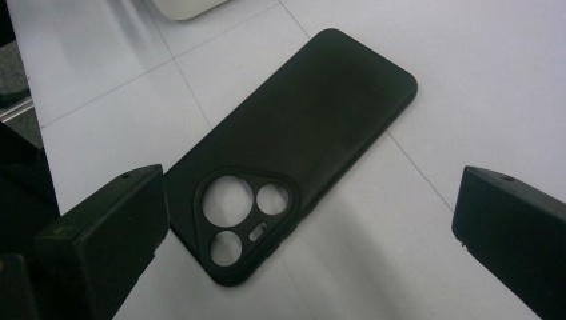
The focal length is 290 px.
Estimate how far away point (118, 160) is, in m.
0.190
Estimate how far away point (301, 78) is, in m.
0.184
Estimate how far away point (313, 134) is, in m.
0.168
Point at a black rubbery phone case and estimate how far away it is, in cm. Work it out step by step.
Position in the image: (301, 130)
Opposite edges: (186, 245), (377, 55)
Span in pixels = √((377 - 186)² + (245 - 55)²) = 269 px
Physical span ≈ 16.1 cm
Depth = focal length · physical span / span in pixels = 290 · 16.1 / 269 = 17.4 cm
